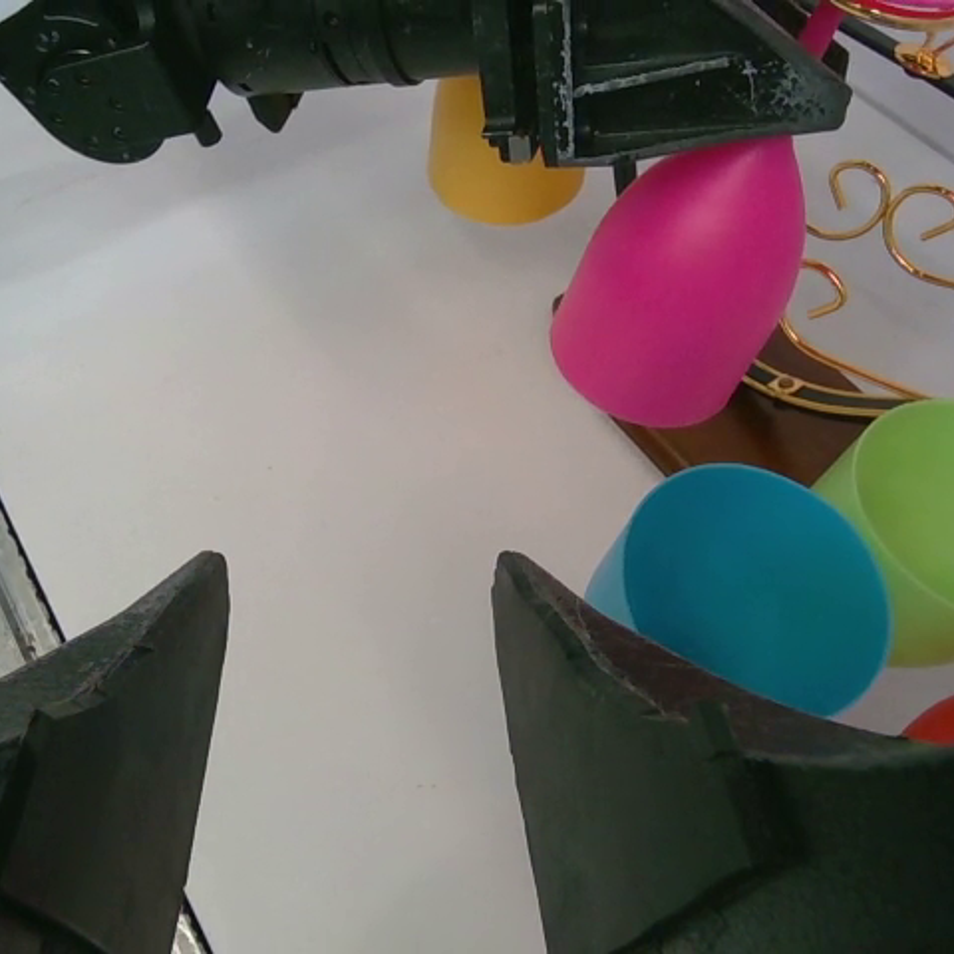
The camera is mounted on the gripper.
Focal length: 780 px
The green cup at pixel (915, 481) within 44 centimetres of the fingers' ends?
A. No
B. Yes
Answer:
B.
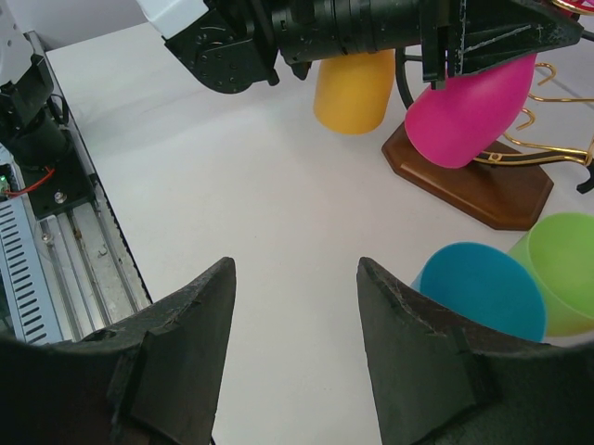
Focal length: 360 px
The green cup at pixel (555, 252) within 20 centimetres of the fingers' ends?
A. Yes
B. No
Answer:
B.
